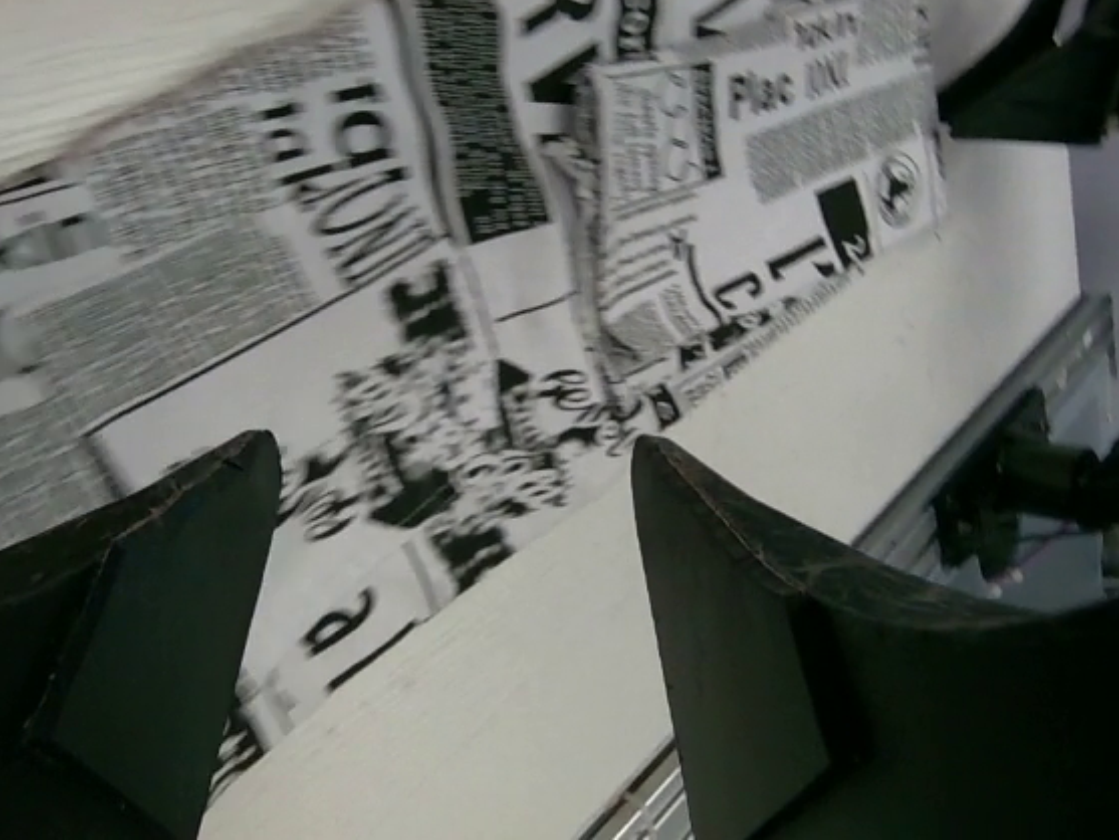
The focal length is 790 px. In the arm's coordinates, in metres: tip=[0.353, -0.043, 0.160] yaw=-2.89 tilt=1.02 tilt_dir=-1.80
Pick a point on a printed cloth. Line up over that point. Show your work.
Printed cloth: pixel (457, 177)
Where the gripper would land: (216, 406)
Offset right in the image ≈ 0.089 m
Offset up in the image ≈ 0.084 m
Image right, in the arm's axes = (cos(yaw), sin(yaw)) = (cos(-2.89), sin(-2.89)) = (-0.969, -0.249)
Image up, in the arm's axes = (-sin(yaw), cos(yaw)) = (0.249, -0.969)
Move = offset right * image right + offset up * image up = 0.089 * (-0.969, -0.249) + 0.084 * (0.249, -0.969) = (-0.065, -0.104) m
Target = tip + move = (0.353, -0.043) + (-0.065, -0.104) = (0.288, -0.147) m
Distance to move = sqrt((-0.065)^2 + (-0.104)^2) = 0.123 m
Lined up before the move (within 0.02 m)? 0.123 >= 0.02, so no
